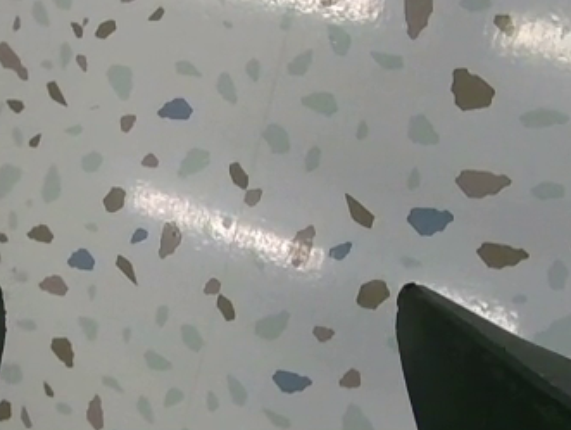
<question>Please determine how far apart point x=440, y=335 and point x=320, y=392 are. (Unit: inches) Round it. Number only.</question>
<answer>8</answer>
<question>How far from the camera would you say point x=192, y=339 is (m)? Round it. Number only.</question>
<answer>0.35</answer>
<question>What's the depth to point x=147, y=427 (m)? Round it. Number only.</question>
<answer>0.37</answer>
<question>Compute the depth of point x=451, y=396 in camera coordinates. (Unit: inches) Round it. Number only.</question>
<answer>5</answer>
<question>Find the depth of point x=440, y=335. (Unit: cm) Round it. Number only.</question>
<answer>13</answer>
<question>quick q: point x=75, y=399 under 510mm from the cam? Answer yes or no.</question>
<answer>yes</answer>
